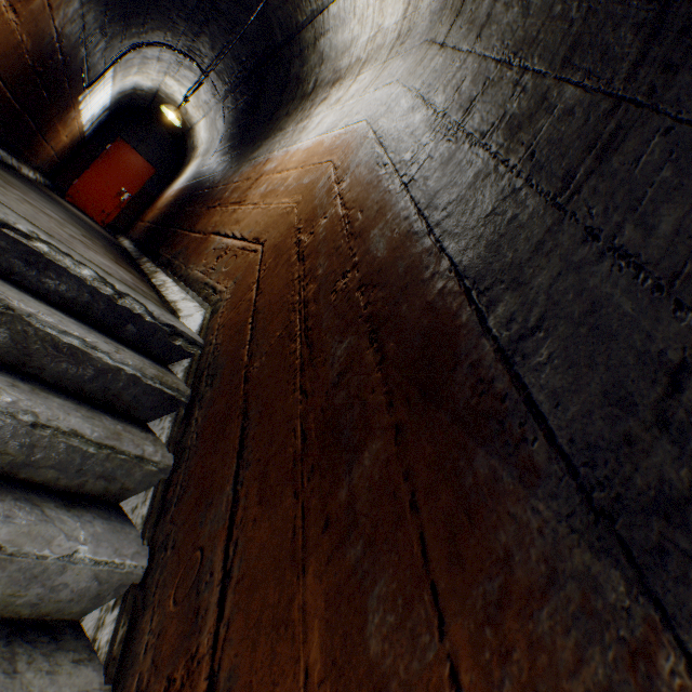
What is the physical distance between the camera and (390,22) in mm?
2568

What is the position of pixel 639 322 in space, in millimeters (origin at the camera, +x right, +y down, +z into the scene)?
(497, -39, 585)

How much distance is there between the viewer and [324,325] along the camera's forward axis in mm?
1144

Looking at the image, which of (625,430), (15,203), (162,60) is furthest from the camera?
(162,60)

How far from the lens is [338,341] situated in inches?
41.5

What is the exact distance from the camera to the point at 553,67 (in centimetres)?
112

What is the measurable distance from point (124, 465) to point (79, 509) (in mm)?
156

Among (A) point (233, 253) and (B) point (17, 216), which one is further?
(A) point (233, 253)

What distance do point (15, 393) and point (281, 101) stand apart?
4310 mm

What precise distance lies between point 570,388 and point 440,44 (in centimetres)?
222

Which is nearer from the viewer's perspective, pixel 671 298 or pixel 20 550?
pixel 671 298

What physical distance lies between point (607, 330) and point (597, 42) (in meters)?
0.99

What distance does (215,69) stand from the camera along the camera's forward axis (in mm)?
5379

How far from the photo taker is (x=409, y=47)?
2275mm

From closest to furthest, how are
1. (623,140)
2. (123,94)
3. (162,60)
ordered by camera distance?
(623,140), (162,60), (123,94)

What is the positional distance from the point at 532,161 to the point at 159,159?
435 inches

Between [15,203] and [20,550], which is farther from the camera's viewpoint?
[15,203]

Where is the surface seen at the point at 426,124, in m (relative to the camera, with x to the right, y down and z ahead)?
(0.35, -0.97, 1.52)

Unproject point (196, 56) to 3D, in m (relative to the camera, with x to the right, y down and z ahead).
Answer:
(-2.33, -4.50, 5.39)

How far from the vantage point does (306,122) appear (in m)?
3.01

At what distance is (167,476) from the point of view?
1.21m

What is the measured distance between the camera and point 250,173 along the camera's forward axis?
3275mm

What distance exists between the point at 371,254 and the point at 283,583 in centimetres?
98
